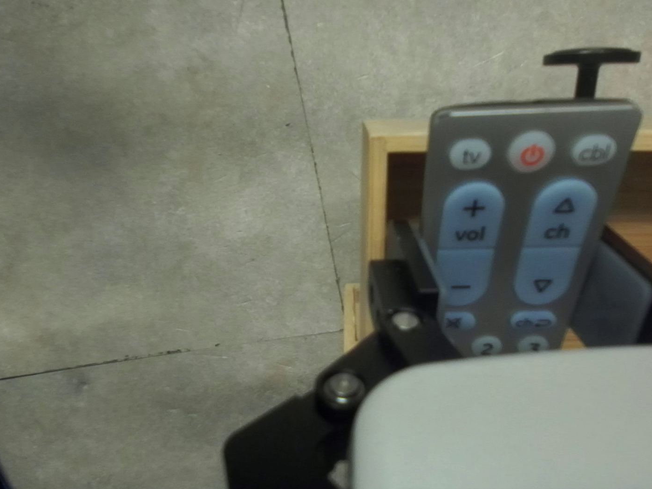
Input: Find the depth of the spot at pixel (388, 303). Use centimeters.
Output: It's about 12.4 centimeters away.
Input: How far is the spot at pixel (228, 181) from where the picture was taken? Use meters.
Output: Its depth is about 0.322 meters.
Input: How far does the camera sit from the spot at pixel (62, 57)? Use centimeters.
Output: It's 29.9 centimeters away.
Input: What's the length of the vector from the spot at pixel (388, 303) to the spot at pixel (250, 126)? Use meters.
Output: Somewhere around 0.214 meters.
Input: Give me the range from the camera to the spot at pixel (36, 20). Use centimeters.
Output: About 29.3 centimeters from the camera.
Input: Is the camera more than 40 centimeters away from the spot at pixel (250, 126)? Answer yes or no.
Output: No.
